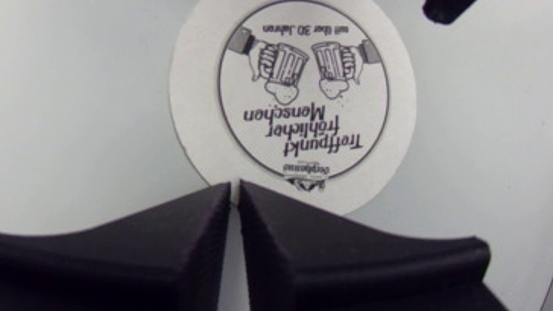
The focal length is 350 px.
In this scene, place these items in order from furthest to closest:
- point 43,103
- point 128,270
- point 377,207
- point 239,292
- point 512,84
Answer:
point 512,84, point 377,207, point 239,292, point 43,103, point 128,270

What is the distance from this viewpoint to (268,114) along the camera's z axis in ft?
0.429

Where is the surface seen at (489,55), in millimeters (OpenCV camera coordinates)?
(122, -49, 162)

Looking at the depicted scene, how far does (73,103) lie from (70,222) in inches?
1.61

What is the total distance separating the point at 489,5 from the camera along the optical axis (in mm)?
165

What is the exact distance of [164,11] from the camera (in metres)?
0.110

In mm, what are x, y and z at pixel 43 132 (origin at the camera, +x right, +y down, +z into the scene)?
(-78, -5, 98)

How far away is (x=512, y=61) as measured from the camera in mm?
170

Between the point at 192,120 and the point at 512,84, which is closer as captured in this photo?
the point at 192,120

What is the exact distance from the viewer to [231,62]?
0.125m

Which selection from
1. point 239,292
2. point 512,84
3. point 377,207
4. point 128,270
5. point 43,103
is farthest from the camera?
point 512,84

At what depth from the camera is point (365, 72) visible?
14.4 centimetres

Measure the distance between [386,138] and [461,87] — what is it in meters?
0.051

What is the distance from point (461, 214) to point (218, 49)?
0.136 m

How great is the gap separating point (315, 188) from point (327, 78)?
4.5cm

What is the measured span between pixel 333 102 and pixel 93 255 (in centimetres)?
11.3

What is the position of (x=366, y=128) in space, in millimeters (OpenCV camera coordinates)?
(39, -11, 144)

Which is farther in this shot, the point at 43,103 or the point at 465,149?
the point at 465,149

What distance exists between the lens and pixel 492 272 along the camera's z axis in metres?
0.163

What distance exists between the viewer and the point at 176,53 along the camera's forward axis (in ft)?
0.367

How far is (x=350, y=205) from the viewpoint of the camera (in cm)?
14.1

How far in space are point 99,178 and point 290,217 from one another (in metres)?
0.066
